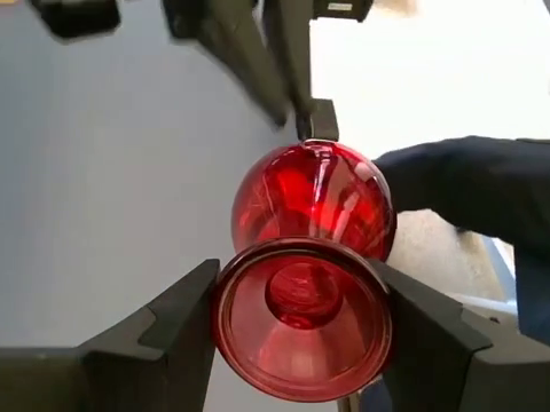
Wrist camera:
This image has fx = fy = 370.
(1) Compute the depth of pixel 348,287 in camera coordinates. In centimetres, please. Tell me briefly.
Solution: I'd say 9.0 cm.
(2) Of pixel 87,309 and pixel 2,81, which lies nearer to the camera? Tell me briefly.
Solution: Pixel 87,309 is nearer the lens.
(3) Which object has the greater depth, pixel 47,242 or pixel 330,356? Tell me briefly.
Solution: Pixel 47,242 sits farther back.
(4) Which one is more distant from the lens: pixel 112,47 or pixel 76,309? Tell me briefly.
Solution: Pixel 112,47 sits farther back.
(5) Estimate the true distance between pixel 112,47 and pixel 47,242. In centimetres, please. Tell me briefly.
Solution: It's about 22.6 cm.
